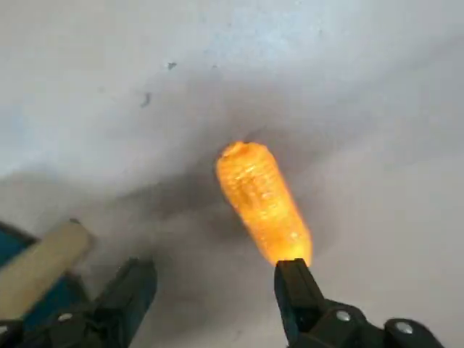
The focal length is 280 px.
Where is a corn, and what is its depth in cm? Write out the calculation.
Position in the image: (251, 181)
Edge pixels: (241, 218), (290, 195)
Size in the image = sqrt((290 - 241)^2 + (218 - 195)^2) = 54 px
True size: about 4.3 cm
Distance from the camera = focal length * true size / size in the image = 280 * 4.3 / 54 = 22.3 cm
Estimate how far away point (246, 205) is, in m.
0.212
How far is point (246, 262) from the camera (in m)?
0.278
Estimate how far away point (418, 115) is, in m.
0.226
